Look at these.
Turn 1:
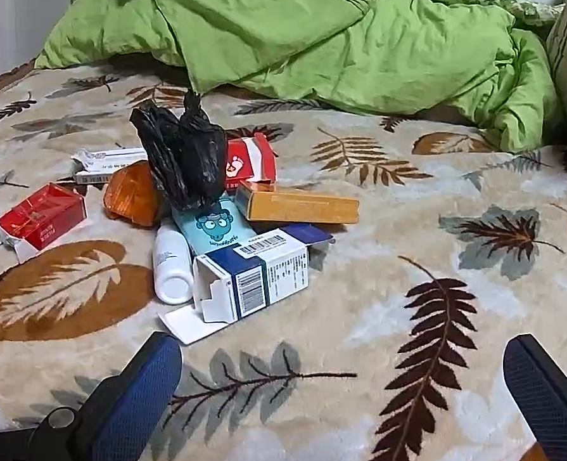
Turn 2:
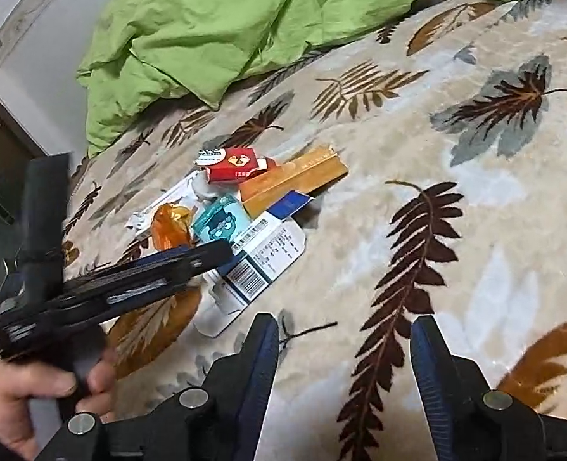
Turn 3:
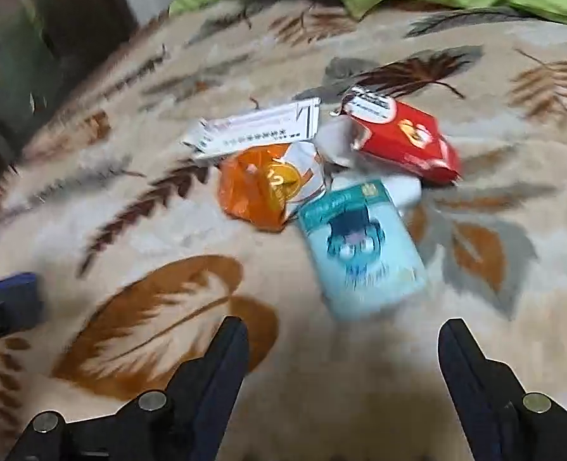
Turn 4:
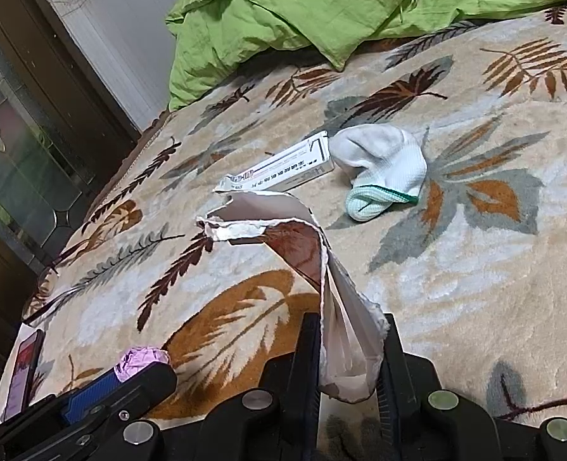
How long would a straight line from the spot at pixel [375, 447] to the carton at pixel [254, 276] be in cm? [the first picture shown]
13.5 cm

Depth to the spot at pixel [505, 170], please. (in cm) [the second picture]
26.6 cm

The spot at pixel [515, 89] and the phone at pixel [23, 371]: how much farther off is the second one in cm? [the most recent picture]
10.1 cm

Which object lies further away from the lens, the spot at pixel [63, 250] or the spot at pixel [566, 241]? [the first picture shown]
the spot at pixel [566, 241]

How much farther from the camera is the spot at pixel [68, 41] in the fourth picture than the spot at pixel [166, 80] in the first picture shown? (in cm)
34.3 cm

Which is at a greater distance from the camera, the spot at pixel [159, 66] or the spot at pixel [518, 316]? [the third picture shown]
the spot at pixel [159, 66]

